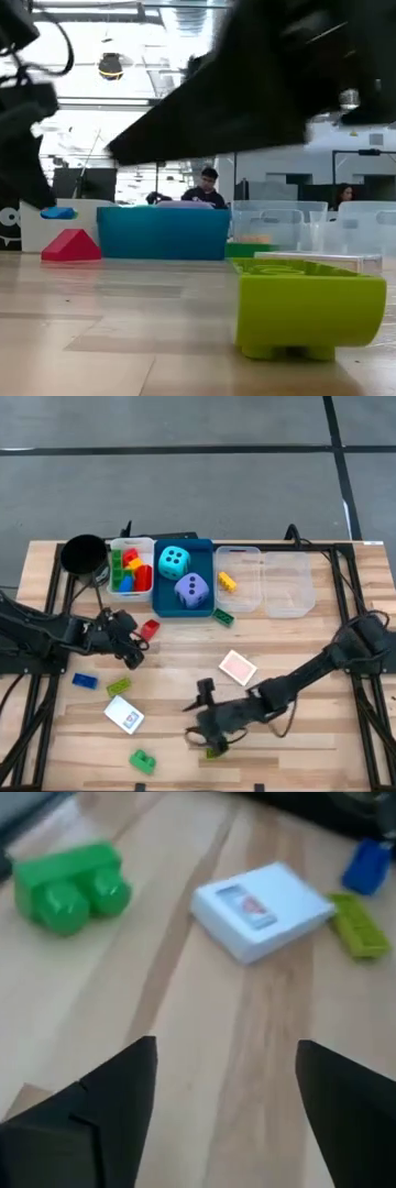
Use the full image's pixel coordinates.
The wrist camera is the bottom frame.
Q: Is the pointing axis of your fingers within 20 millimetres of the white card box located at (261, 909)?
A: no
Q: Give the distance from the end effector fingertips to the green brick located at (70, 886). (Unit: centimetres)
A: Around 15.0 centimetres, I'd say.
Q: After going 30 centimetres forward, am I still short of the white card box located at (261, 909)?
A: no
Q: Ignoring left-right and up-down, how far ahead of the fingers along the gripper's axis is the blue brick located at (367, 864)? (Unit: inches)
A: 10.1 inches forward.
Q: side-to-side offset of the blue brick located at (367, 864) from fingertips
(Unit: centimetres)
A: About 15.1 centimetres right.
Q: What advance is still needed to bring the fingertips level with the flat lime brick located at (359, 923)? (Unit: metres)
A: The flat lime brick located at (359, 923) is 0.189 metres ahead.
